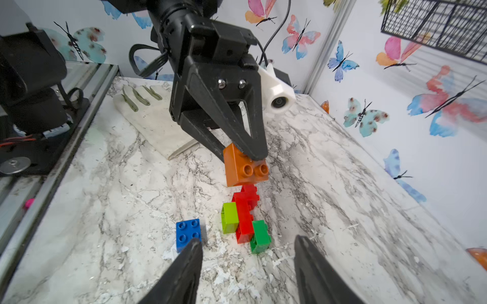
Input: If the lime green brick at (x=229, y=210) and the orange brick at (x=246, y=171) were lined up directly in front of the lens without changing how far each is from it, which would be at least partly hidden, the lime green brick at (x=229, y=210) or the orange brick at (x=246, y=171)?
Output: the lime green brick
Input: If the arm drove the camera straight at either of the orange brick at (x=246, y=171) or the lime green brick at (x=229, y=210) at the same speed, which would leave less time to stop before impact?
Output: the orange brick
